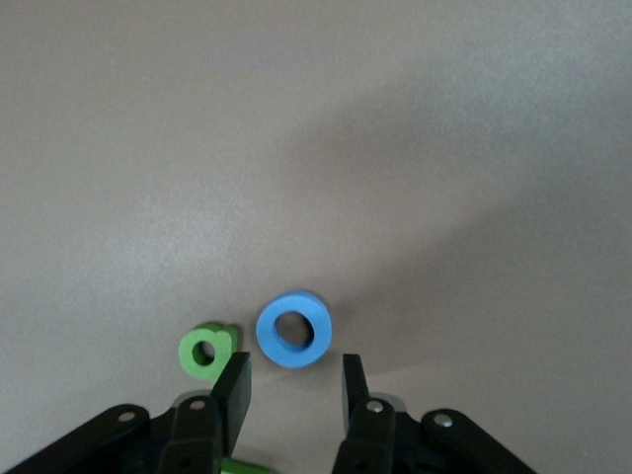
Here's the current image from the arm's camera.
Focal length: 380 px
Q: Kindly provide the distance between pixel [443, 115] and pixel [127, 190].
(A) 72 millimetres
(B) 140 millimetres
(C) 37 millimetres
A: B
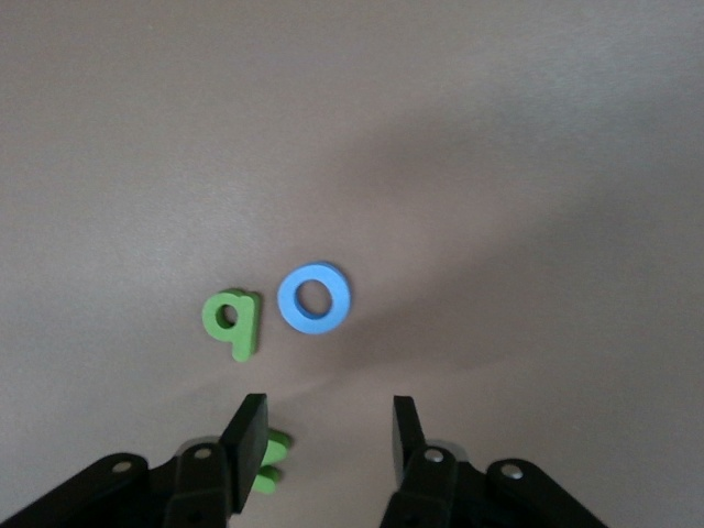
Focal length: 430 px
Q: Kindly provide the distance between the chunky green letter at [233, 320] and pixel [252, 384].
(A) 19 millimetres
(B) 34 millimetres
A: B
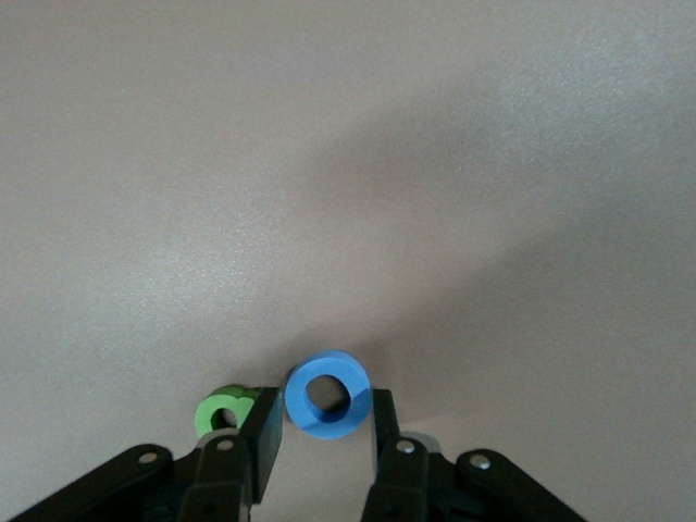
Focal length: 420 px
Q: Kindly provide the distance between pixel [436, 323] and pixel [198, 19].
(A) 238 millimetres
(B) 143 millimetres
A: B
